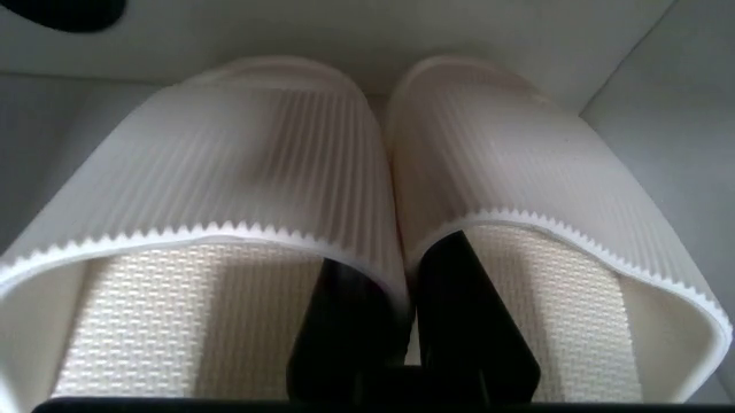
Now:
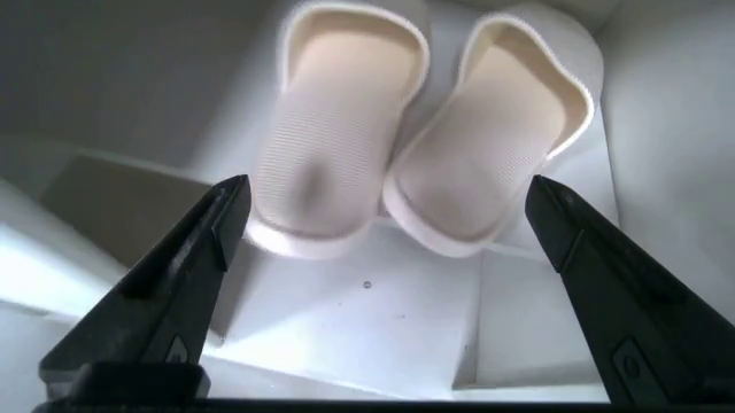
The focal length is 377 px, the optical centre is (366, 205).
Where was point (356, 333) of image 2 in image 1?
out of view
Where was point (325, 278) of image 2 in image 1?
out of view
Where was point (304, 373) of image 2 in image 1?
out of view
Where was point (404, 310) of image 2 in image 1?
out of view
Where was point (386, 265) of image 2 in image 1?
out of view
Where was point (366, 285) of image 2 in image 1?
out of view
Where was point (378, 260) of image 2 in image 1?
out of view
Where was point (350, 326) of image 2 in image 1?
out of view
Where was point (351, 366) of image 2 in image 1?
out of view
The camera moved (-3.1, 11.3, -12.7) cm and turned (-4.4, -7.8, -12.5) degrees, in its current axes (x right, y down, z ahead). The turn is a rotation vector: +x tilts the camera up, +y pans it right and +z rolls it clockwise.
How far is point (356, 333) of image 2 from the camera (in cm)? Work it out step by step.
Match in image 1: out of view, so can't triangulate
Depth by eye ≈ 39.2 cm
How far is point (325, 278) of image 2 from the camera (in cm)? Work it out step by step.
Match in image 1: out of view, so can't triangulate
Depth by eye ≈ 41.7 cm
